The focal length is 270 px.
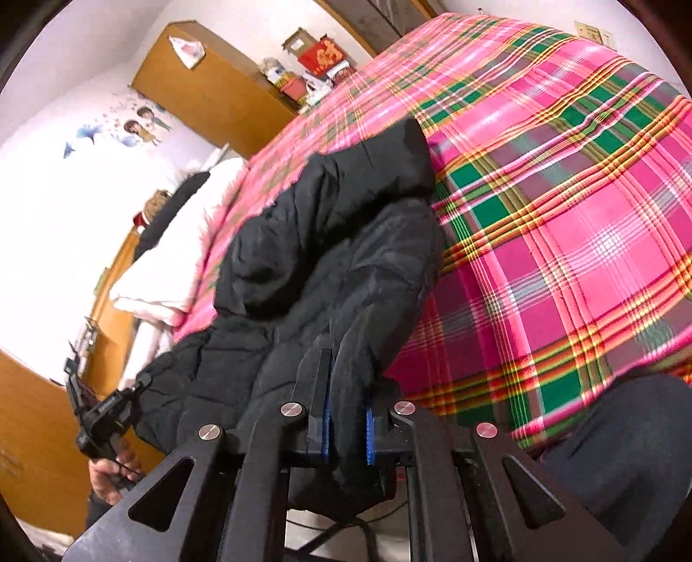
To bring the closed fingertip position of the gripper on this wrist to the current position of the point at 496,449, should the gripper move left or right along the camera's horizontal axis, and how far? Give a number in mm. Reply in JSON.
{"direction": "right", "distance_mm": 40}

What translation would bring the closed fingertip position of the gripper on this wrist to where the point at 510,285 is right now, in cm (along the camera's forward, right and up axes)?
(8.6, 15.5, 4.2)

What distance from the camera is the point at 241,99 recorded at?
6.011 ft

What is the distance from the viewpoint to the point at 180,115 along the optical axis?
180.5cm

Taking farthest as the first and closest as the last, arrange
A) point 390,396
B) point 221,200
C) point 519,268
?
1. point 221,200
2. point 519,268
3. point 390,396

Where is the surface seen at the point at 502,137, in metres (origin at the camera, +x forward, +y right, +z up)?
(0.272, 0.217, 0.211)

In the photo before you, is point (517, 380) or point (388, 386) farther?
point (517, 380)

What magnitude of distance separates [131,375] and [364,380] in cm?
108.4

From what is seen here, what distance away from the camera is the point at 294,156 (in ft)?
2.74

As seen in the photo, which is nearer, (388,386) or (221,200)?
(388,386)

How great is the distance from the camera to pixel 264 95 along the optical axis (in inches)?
72.66

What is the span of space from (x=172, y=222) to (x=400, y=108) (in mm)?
1002

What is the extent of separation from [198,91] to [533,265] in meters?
2.77

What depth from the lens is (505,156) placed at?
0.859 feet

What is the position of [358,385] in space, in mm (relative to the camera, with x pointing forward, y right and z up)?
(89, 5, -33)

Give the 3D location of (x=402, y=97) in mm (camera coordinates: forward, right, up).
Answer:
(527, 145, 488)

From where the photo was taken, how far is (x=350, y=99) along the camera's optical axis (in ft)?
2.54

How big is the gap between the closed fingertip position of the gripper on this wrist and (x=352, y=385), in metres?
0.04

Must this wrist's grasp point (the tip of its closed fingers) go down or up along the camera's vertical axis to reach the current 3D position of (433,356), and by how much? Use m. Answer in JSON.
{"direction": "down", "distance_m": 0.026}

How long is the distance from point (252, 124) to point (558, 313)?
106.33 inches

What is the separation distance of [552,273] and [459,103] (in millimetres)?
375

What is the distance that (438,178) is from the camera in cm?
33.2

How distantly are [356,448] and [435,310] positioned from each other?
20.3 cm

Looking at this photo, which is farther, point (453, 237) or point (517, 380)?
point (453, 237)

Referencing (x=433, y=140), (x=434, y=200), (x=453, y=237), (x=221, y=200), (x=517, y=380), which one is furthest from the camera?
(x=221, y=200)

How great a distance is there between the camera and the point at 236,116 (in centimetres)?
196.7

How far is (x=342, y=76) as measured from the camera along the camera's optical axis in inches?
77.11
